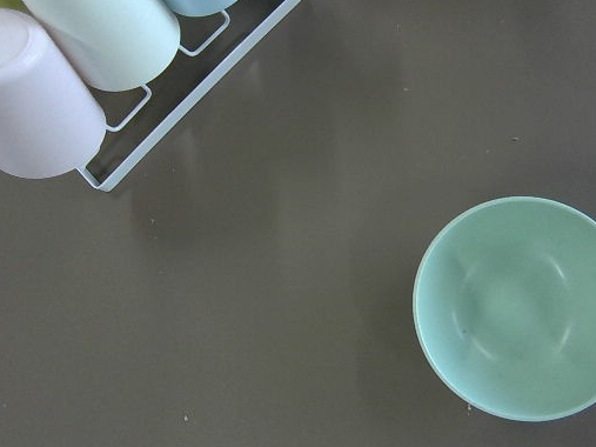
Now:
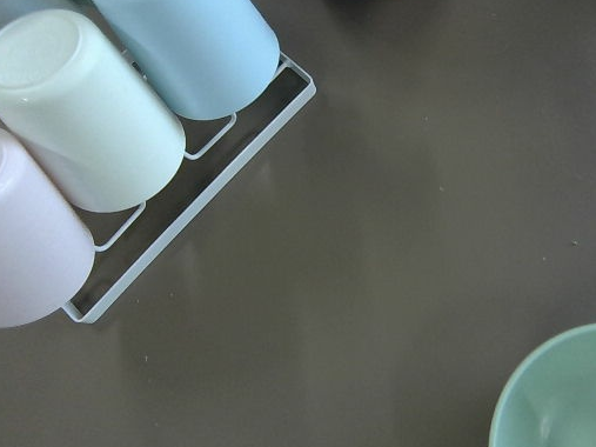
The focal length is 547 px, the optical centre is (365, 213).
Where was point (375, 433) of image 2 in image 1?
[335, 288]
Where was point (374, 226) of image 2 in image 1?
[345, 119]
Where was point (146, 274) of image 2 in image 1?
[152, 154]
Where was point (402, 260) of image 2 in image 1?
[367, 149]
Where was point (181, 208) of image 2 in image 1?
[181, 99]
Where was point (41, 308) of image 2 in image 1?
[62, 167]
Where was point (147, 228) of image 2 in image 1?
[153, 115]
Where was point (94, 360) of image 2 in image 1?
[110, 222]
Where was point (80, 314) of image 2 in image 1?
[98, 182]
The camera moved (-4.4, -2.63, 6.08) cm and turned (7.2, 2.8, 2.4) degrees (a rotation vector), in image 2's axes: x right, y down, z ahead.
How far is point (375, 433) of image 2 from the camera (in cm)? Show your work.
Same point in image 1: (335, 288)
Lens distortion: small
Corrected for the turn = (335, 288) rotated by (-7.2, -2.8, -2.4) degrees = (312, 362)
Shift in y = 362 - 433 = -71 px
Pixels from centre = 362 - 213 = 149 px
Depth = (focal length * move down - pixels from centre * move ahead) / shift = (547 * (-2.63) - 149 * 6.08) / (-71) = (-1438.61 - 905.92) / (-71) = -2344.53 / (-71) = 33.0 cm
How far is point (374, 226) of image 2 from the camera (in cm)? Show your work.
Same point in image 1: (345, 119)
Lens distortion: small
Corrected for the turn = (345, 119) rotated by (-7.2, -2.8, -2.4) degrees = (316, 190)
Shift in x = 316 - 374 = -58 px
Pixels from centre = 316 - 365 = -49 px
Depth = (focal length * move right - pixels from centre * move ahead) / shift = (547 * (-4.4) - (-49) * 6.08) / (-58) = (-2406.8 - (-297.92)) / (-58) = -2108.88 / (-58) = 36.4 cm
